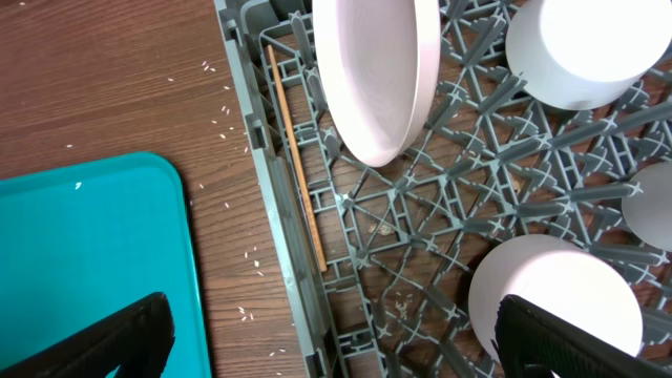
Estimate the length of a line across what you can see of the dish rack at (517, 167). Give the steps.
Physical size ≈ 27.9 cm
Edge pixels: (261, 188), (638, 188)
Size in the image = 638 - 261 = 377 px
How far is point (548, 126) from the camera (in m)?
0.330
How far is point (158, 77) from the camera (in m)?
0.391
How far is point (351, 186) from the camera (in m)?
0.350
